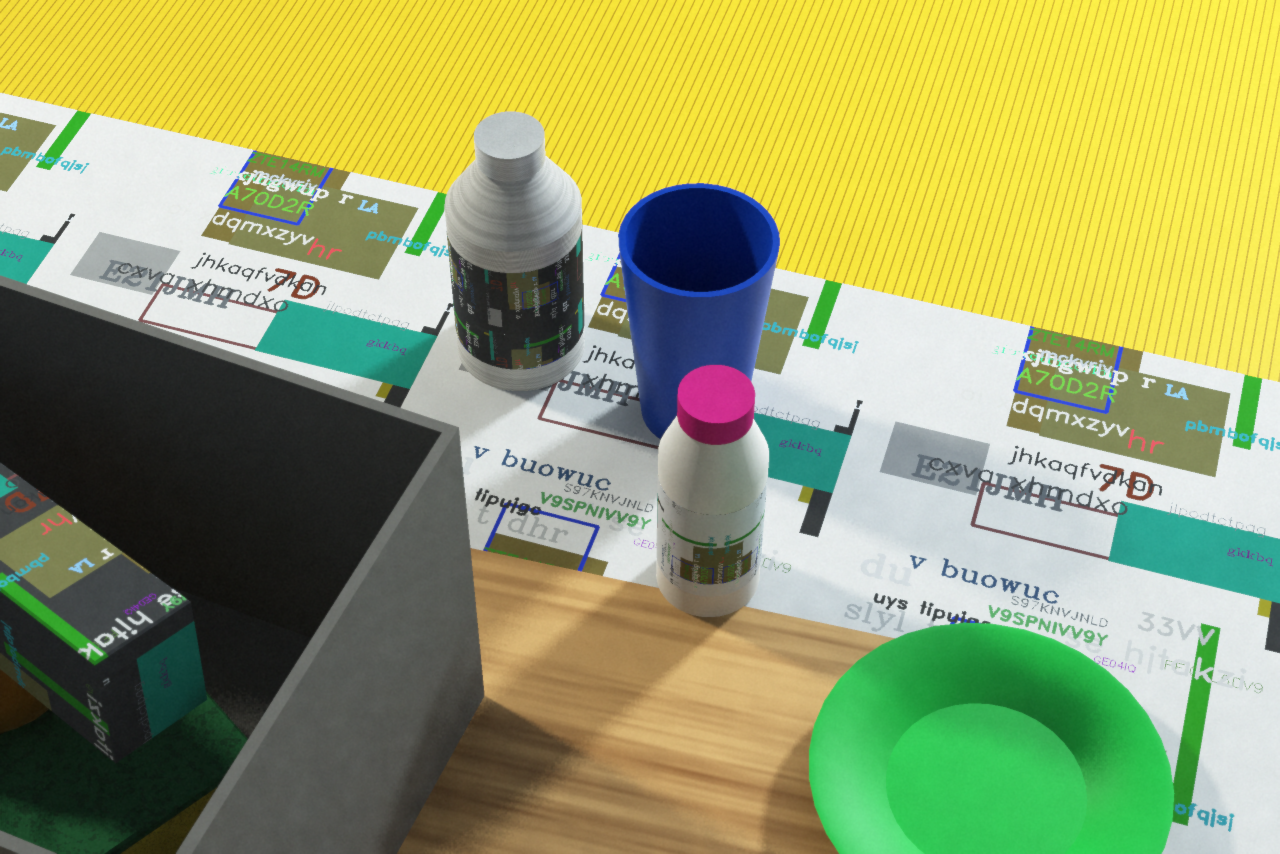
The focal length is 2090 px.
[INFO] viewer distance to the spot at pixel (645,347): 35.4 inches
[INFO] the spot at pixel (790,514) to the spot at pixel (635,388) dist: 4.0 inches
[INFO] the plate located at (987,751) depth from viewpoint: 32.9 inches
